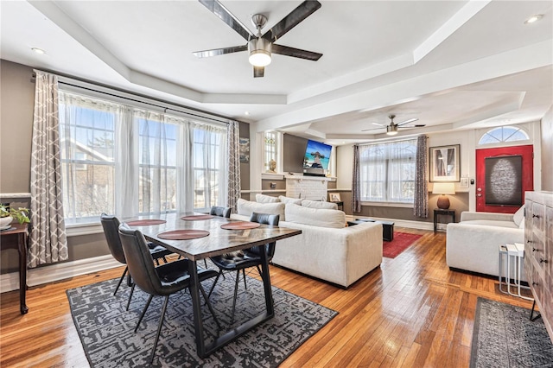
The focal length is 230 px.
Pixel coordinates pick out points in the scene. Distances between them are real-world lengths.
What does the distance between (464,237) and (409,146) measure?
13.3 feet

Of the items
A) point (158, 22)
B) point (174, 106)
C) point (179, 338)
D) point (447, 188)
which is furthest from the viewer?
point (447, 188)

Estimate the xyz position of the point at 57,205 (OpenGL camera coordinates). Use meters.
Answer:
(-2.64, -0.25, -2.83)

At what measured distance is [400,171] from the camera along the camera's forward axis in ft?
21.8

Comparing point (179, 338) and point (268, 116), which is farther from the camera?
point (268, 116)

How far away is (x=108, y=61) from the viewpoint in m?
2.73

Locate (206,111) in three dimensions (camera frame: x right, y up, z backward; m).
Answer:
(-1.32, 1.39, -4.47)

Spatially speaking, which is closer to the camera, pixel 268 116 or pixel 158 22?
pixel 158 22

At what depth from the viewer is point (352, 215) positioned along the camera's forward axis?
25.0 ft

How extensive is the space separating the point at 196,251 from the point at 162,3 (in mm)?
2085

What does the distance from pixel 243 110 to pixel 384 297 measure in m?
3.71

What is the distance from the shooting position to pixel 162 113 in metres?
3.86

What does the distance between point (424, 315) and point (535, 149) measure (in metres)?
5.03

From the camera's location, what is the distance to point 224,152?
4.80m

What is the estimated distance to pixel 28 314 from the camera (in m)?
2.13

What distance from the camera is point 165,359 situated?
1.58 metres

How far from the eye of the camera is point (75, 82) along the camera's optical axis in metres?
3.00

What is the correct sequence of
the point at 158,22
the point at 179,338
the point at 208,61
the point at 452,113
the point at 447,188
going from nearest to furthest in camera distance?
1. the point at 179,338
2. the point at 158,22
3. the point at 208,61
4. the point at 452,113
5. the point at 447,188

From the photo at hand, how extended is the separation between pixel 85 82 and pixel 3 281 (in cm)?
251

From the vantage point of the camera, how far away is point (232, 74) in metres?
3.34

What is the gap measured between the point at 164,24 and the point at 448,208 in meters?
6.74

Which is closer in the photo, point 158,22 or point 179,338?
point 179,338

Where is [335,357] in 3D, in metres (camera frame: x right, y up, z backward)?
(0.41, -1.19, -1.61)
